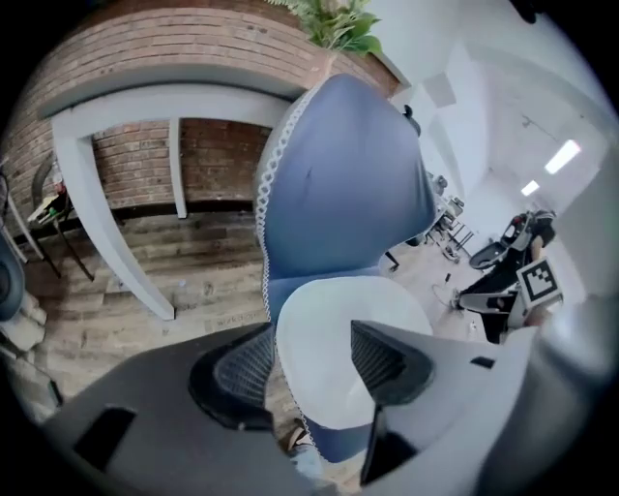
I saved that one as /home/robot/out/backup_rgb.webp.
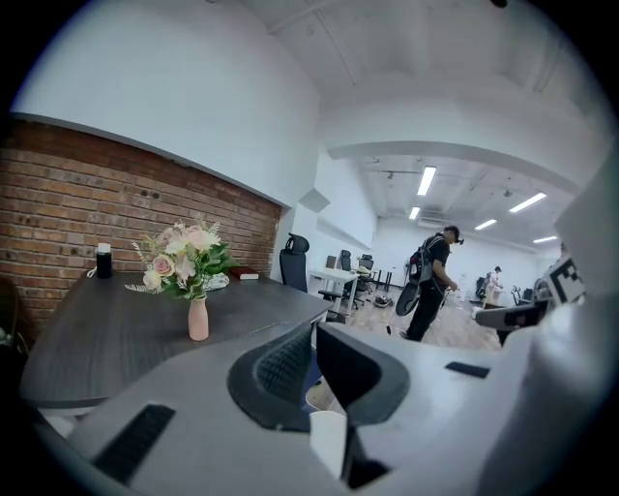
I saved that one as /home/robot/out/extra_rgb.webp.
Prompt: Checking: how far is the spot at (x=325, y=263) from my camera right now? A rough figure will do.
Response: 264 cm.

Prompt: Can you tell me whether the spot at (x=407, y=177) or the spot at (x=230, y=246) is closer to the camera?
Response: The spot at (x=230, y=246).

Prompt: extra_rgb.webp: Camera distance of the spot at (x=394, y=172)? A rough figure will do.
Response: 294 cm.

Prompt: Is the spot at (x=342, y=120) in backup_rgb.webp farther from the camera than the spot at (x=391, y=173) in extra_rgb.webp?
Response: No.

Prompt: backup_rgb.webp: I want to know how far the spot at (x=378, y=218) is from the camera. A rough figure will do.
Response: 30 cm.

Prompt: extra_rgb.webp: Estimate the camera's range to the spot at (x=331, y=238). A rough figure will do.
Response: 270 cm.

